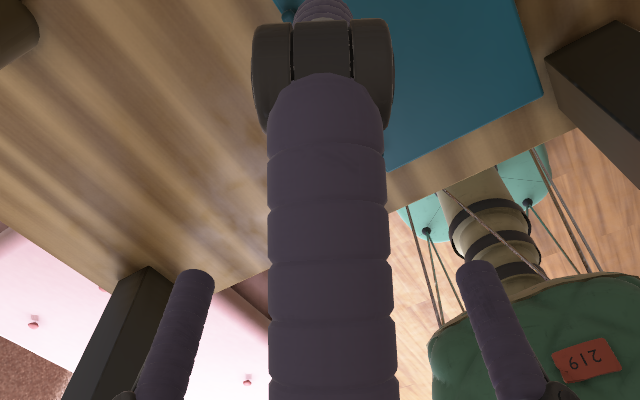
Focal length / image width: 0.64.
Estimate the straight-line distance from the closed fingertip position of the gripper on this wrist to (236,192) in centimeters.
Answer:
26.0

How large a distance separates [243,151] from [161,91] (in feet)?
0.257

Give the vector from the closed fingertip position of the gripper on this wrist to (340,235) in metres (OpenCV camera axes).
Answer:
(-0.002, -0.001, -0.092)

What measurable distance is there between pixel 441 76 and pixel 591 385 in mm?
448

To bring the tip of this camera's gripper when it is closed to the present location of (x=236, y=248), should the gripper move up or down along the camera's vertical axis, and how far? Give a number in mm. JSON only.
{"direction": "down", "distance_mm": 46}

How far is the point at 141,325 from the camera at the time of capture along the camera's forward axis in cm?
40.0

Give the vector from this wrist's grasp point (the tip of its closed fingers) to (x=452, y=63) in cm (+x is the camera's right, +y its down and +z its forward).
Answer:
(8.1, -9.1, 13.2)

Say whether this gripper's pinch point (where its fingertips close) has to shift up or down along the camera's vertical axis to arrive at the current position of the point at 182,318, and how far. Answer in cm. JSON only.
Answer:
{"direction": "down", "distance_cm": 3.3}

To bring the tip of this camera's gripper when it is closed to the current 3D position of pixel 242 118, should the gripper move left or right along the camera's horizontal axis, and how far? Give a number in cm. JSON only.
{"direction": "left", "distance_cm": 6.6}

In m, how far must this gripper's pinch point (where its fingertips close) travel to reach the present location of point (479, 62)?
0.188

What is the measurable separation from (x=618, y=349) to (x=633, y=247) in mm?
1370

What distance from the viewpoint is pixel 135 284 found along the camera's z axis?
0.427 meters

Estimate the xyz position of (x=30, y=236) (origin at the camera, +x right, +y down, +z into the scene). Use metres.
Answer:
(-0.290, 0.037, 0.415)

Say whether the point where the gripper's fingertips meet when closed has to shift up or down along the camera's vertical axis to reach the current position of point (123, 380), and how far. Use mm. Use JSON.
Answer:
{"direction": "down", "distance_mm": 153}

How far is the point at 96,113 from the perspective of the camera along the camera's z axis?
330mm

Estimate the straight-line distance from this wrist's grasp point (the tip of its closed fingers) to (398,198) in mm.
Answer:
261

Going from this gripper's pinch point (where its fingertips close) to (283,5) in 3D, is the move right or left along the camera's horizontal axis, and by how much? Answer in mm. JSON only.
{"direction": "left", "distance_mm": 25}

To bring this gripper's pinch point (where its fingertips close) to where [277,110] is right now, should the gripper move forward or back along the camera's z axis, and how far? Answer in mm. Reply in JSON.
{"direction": "back", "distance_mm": 87}

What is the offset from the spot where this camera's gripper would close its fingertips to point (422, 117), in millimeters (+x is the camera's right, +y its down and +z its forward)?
(68, -62, 156)

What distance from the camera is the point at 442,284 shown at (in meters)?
1.720
